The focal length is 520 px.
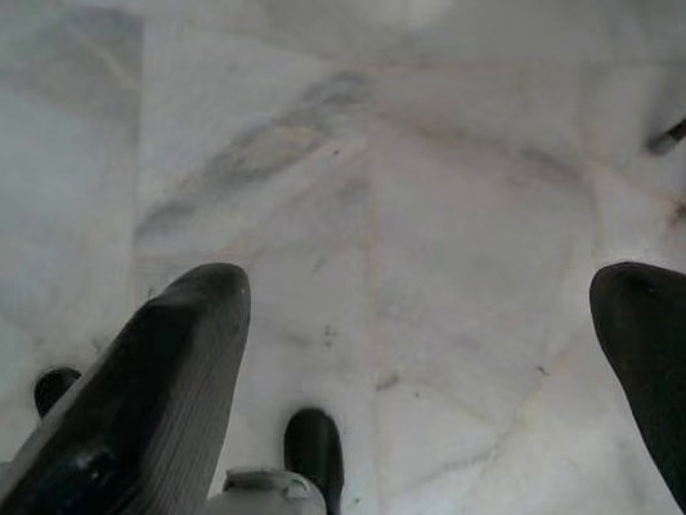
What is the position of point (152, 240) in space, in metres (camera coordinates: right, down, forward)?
(-0.255, -0.024, 0.688)

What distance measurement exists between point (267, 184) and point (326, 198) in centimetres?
8.2

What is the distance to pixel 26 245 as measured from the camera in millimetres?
696

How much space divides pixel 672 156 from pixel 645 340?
0.78 m

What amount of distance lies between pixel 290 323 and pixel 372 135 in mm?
275

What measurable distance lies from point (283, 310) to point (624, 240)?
0.46 metres

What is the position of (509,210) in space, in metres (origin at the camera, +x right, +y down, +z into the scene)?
(0.222, -0.064, 0.693)

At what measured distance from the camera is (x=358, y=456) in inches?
25.46

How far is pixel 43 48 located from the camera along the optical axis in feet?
2.50

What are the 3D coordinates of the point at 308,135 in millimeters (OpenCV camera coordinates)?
(-48, -166, 700)

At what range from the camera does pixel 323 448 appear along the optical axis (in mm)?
621

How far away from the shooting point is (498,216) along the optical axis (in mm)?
692

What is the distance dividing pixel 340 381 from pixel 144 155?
1.322 feet

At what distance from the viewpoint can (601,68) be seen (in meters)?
0.78

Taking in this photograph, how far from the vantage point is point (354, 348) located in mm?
663

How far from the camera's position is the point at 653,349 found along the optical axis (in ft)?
0.27

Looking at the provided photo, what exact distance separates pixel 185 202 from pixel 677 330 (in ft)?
2.22

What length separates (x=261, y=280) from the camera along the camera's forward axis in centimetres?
67.7
